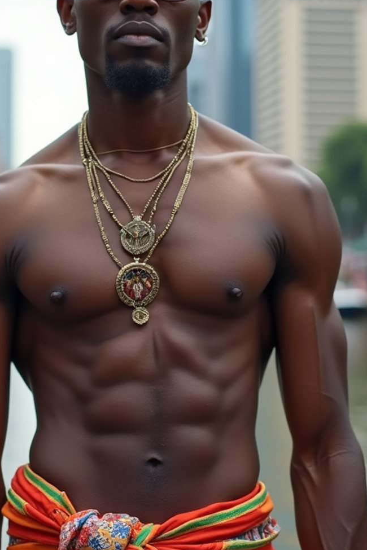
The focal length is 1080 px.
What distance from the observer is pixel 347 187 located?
77.2 meters

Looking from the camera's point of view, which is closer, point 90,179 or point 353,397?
point 90,179

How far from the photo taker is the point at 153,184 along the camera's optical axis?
240 centimetres

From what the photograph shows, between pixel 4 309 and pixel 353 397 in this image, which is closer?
pixel 4 309

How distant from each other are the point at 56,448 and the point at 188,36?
928mm

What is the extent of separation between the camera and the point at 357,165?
249 feet

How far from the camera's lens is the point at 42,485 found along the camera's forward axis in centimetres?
222

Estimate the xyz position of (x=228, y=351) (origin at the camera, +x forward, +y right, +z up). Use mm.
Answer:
(2268, 94, -160)

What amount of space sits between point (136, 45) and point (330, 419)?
2.93ft

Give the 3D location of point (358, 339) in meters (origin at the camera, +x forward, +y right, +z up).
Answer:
(21.62, 3.48, -1.29)

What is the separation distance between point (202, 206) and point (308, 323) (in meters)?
0.34

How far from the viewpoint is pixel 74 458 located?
2.21 metres

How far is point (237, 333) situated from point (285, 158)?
435 mm

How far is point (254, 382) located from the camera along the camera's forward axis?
2.33 m

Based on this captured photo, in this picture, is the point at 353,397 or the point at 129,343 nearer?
the point at 129,343

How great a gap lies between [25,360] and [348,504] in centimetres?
76

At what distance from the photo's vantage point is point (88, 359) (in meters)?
2.24

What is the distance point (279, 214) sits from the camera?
231 cm

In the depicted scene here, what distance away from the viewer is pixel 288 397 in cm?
235

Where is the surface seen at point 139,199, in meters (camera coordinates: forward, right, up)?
(2.38, -0.10, 0.17)

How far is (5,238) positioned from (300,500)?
0.84 m
